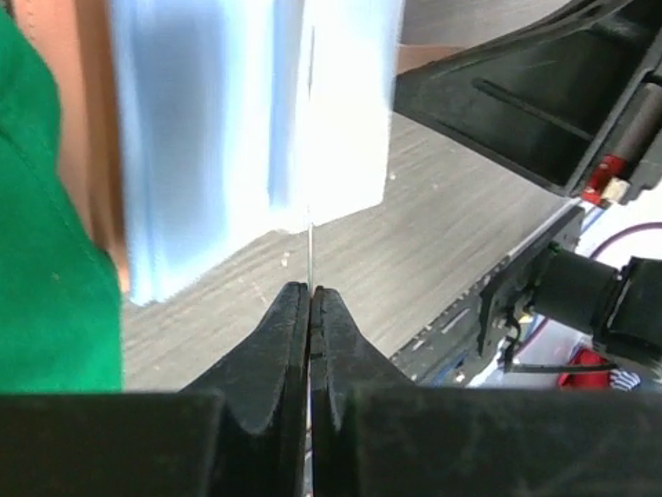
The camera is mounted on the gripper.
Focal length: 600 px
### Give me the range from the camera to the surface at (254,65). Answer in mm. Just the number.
185

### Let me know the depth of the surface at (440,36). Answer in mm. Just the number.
287

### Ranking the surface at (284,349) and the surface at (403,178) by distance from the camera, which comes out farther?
surface at (403,178)

